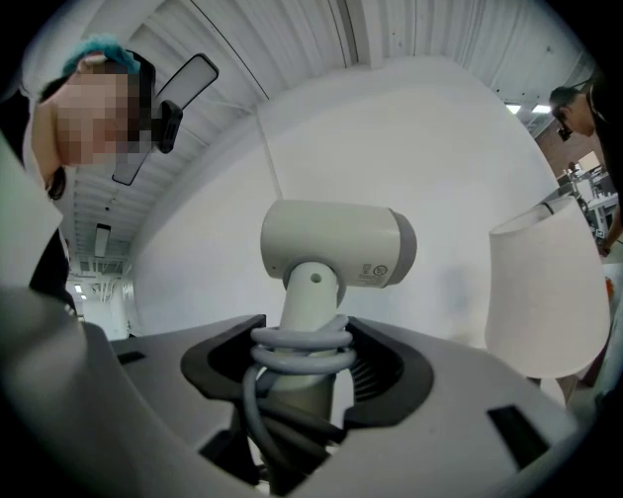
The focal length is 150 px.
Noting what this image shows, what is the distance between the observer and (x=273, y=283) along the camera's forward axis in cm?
72.6

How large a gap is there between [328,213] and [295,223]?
1.05 inches

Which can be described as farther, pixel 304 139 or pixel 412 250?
pixel 304 139

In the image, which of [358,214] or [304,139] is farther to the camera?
[304,139]

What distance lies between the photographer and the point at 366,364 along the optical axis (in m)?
0.074

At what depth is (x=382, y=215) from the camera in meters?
0.112

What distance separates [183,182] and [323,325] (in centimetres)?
185.5

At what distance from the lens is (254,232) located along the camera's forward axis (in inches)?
31.10

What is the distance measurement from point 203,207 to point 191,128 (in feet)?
2.585

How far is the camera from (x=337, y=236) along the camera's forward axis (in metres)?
0.107

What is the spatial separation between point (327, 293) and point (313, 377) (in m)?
0.053

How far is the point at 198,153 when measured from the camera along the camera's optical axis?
1.146 metres

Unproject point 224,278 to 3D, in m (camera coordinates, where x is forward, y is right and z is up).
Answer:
(0.830, -0.528, -0.181)

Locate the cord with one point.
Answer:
(298,353)

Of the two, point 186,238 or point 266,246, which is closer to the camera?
point 266,246

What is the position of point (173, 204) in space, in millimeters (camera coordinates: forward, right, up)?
(1182, -1438, 464)

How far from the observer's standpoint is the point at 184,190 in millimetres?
1131

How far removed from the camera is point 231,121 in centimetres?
99.8
